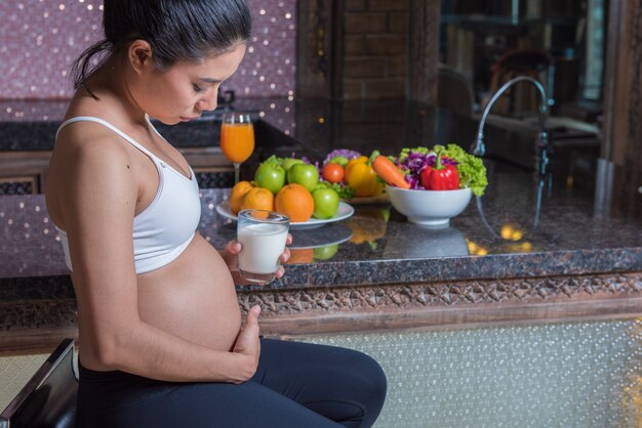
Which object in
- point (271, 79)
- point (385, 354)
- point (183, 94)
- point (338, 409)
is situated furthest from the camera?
point (271, 79)

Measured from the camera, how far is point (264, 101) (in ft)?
16.0

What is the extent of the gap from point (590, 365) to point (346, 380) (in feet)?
2.50

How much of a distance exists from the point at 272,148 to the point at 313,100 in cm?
112

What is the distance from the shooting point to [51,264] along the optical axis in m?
2.01

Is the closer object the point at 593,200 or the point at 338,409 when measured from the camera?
the point at 338,409

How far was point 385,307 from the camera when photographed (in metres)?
2.16

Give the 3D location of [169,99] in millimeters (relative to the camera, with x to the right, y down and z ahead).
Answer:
(-236, -179, 1519)

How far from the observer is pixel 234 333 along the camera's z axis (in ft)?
5.60

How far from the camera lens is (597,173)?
3.14 metres

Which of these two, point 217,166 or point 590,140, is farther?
point 590,140

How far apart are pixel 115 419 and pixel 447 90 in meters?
5.14

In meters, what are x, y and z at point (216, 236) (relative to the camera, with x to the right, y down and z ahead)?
(-0.24, 0.05, 2.27)

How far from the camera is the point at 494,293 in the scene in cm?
220

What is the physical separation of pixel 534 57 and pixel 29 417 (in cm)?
633

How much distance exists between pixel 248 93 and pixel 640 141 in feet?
6.54

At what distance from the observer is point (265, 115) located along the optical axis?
4.45 m

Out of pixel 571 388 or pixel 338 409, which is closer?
pixel 338 409

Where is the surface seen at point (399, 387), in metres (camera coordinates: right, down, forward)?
(0.18, 0.40, 2.23)

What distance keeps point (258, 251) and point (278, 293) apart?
0.29 metres

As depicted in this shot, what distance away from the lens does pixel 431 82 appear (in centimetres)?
507

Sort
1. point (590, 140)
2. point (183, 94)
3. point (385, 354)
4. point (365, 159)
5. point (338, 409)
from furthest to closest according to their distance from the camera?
point (590, 140), point (365, 159), point (385, 354), point (338, 409), point (183, 94)

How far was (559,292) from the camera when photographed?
223 cm
